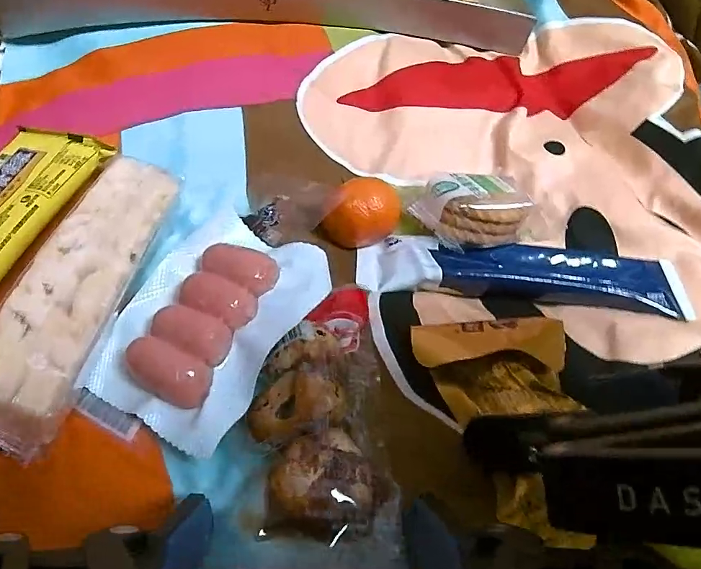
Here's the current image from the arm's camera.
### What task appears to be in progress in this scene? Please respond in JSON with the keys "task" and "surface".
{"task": "handling food items with a gripper", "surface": "colourful printed fabric"}

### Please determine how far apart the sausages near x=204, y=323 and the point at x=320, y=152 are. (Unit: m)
about 0.134 metres

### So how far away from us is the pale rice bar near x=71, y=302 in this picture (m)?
about 0.160 metres

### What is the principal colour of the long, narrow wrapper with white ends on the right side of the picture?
Dark blue

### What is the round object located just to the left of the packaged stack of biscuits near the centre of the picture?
An orange citrus fruit

